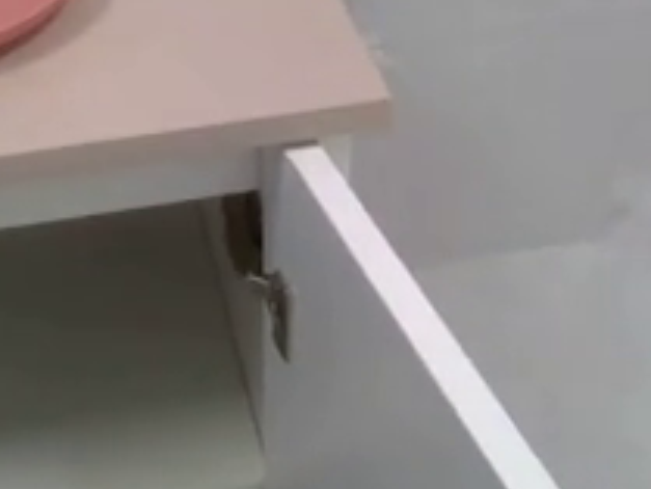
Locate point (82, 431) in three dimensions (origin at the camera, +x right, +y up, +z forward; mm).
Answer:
(-181, -138, 747)

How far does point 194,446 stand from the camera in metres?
0.743

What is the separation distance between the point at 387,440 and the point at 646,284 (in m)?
1.009

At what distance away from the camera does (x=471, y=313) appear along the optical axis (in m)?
1.351

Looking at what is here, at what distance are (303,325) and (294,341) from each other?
2.3 cm

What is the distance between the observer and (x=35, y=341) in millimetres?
797

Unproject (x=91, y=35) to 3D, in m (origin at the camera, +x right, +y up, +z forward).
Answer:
(-0.114, 0.102, 0.489)

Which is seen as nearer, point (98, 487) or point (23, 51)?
point (23, 51)

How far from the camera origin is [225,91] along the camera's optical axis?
1.506 feet

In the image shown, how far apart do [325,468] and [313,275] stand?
0.137 m

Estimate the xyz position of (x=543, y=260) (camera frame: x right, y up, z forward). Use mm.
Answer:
(293, -21, 1408)

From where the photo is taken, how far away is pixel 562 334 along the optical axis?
4.346 feet

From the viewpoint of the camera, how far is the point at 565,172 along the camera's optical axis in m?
1.471

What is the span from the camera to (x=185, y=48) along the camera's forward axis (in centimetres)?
48.1

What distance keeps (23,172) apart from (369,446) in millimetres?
199

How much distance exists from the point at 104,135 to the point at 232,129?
0.183ft

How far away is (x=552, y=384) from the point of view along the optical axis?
1278mm

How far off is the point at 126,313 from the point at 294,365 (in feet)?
0.976

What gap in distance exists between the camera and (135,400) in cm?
76.5
